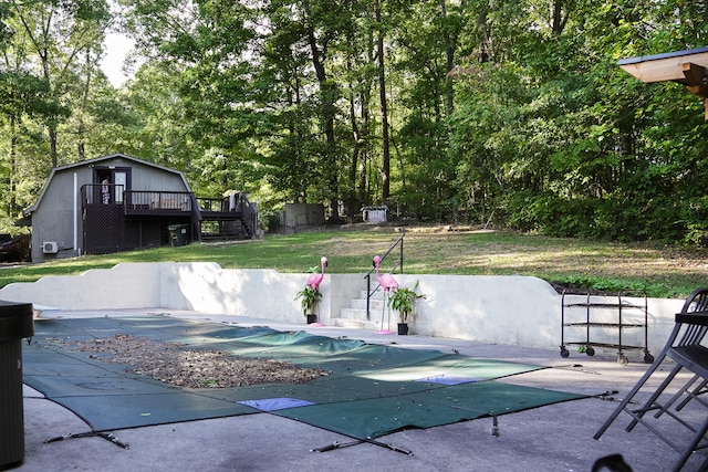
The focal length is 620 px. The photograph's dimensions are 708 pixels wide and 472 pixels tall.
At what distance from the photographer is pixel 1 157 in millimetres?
31328

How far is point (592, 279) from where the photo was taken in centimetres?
929

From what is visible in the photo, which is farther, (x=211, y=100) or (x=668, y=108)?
(x=211, y=100)

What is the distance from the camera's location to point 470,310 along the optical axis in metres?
9.73

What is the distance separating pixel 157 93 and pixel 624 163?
2450 cm

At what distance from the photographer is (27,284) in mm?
14500

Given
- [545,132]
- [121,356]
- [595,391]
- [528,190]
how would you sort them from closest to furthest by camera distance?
1. [595,391]
2. [121,356]
3. [545,132]
4. [528,190]

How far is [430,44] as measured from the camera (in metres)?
24.5

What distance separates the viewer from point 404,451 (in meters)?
3.79

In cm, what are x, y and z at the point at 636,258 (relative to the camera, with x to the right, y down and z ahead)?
(536, 42, 1185)

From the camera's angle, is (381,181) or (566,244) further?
(381,181)

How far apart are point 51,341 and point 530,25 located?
16445 mm

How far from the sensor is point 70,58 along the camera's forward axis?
103 feet

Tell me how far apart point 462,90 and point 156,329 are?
1294cm

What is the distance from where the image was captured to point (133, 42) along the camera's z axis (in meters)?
28.9

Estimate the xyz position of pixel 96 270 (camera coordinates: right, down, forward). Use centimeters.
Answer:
(-651, 87, 1580)

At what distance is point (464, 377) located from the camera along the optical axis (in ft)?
20.6

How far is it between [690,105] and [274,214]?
18.2 metres

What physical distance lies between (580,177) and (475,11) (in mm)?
5784

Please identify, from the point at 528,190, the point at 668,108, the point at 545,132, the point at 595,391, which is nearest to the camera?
the point at 595,391

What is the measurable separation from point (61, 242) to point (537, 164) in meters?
18.2

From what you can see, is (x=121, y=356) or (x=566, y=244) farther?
(x=566, y=244)

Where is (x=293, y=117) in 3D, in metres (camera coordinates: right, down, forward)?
(-2.38, -4.67, 24.66)
